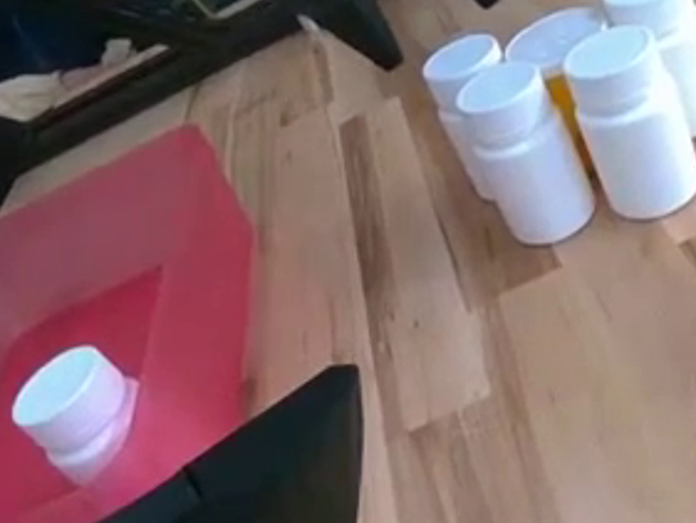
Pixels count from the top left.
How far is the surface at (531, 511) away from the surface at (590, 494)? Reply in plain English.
Estimated: 2.0 cm.

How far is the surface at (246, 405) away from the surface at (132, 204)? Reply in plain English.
Estimated: 16.2 cm.

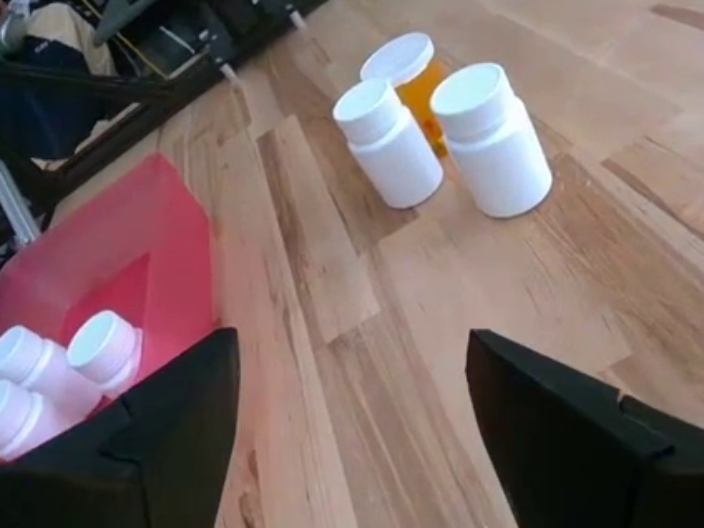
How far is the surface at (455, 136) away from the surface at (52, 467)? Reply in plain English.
Estimated: 23.0 cm.

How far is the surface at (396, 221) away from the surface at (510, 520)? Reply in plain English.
Estimated: 18.0 cm.

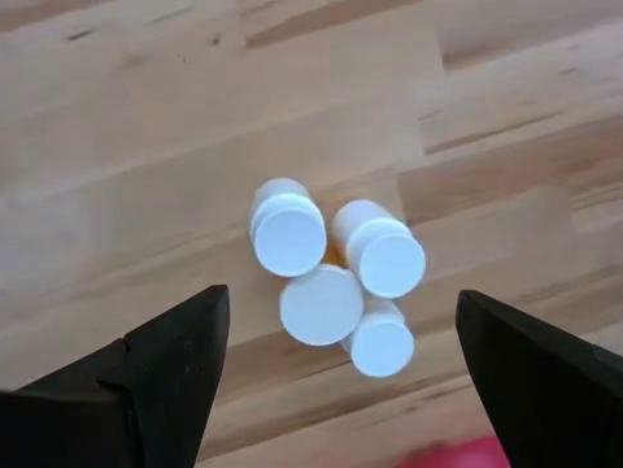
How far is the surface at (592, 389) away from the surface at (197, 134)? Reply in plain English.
Estimated: 23.4 cm.

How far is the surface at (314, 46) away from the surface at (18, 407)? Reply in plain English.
Estimated: 24.4 cm.

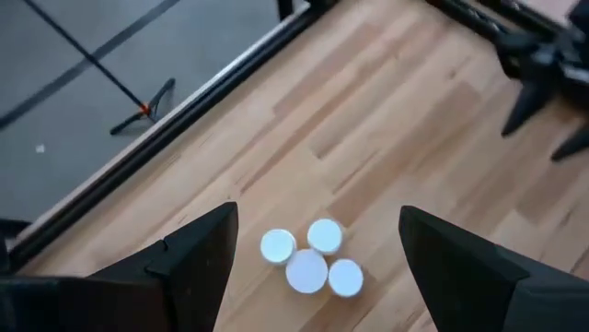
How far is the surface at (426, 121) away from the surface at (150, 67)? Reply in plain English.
Estimated: 149.9 cm.

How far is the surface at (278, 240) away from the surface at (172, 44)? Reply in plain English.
Estimated: 155.8 cm.

